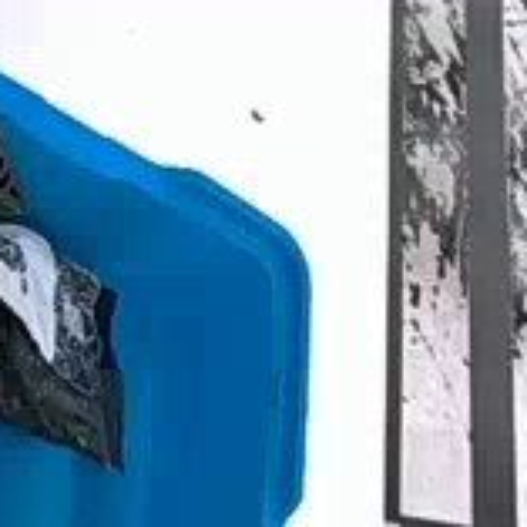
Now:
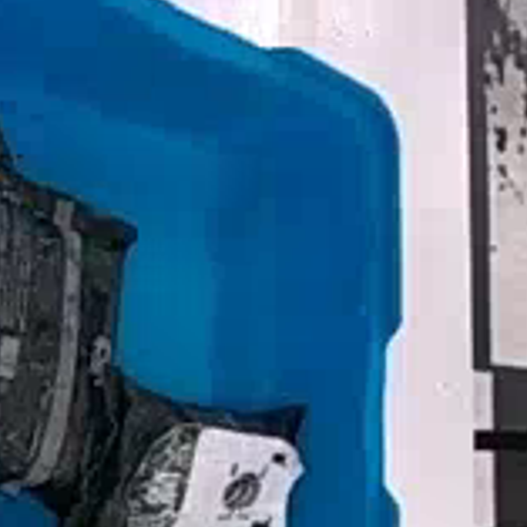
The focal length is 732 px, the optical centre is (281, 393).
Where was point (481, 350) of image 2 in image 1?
[392, 502]
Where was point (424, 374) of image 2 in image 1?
out of view
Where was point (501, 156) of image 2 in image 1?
[415, 310]
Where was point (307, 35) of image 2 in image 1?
[219, 168]
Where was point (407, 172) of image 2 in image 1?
[320, 322]
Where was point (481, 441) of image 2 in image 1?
out of view
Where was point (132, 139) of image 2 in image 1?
hidden
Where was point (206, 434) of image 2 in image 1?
out of view
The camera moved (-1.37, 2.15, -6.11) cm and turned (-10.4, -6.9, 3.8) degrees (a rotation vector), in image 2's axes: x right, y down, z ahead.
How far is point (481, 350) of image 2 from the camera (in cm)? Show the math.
Same point in image 1: (392, 502)
Lens distortion: small
With the camera's turn undone = (392, 502) rotated by (10.4, 6.9, -3.8) degrees = (486, 359)
Shift in y = 359 - 350 = 9 px, too small to triangulate
Estimated depth ≈ 188.6 cm
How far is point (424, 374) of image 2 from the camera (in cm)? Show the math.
Same point in image 1: out of view, so can't triangulate
Estimated depth ≈ 49.9 cm
